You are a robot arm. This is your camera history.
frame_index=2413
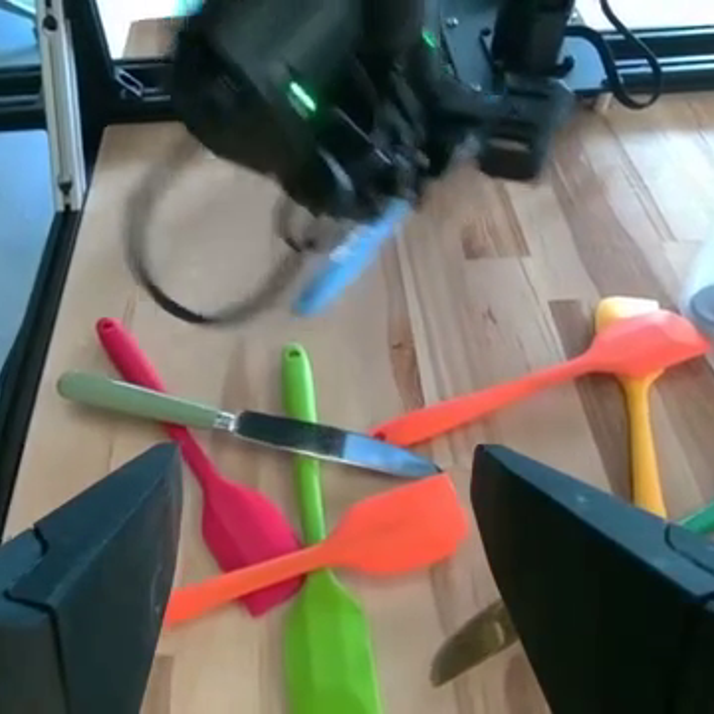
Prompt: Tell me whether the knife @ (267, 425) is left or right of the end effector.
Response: For the knife @ (267, 425), it's left.

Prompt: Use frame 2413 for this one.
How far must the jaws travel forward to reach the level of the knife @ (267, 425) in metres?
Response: About 0.219 m along the axis.

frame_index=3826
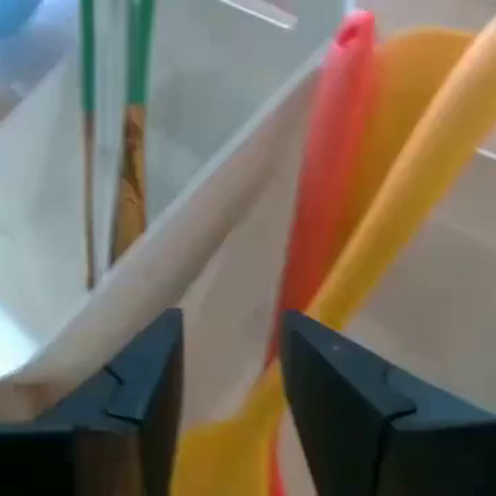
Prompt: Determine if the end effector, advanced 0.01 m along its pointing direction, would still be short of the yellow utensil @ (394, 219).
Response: Yep.

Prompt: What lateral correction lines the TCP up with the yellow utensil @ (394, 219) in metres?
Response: Something like 0.045 m to the right.

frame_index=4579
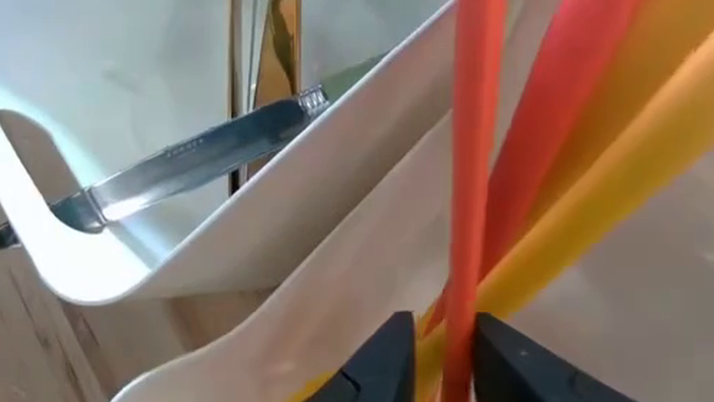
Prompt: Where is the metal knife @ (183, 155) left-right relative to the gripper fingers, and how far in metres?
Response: My estimate is 0.090 m to the left.

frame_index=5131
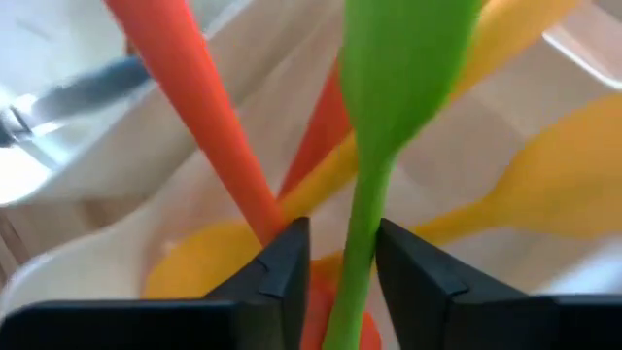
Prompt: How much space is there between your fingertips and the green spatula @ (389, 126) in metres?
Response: roughly 0.042 m

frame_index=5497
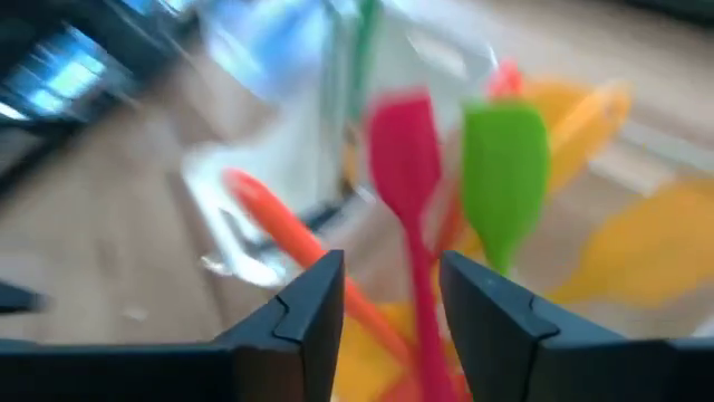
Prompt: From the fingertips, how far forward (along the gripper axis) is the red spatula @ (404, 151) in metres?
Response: 0.066 m more.

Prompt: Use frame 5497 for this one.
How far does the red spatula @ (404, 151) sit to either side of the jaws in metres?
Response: About 0.008 m to the right, I think.

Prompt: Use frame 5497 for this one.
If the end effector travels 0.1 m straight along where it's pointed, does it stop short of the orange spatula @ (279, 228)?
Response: Nope.

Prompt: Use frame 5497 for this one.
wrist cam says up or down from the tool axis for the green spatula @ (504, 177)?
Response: Up.

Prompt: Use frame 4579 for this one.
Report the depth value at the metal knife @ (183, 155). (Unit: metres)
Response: Estimated at 0.165 m.

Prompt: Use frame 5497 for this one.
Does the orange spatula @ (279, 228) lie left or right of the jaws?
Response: I'm going with left.

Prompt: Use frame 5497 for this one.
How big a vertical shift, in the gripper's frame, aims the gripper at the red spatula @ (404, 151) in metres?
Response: The red spatula @ (404, 151) is 0.019 m up.

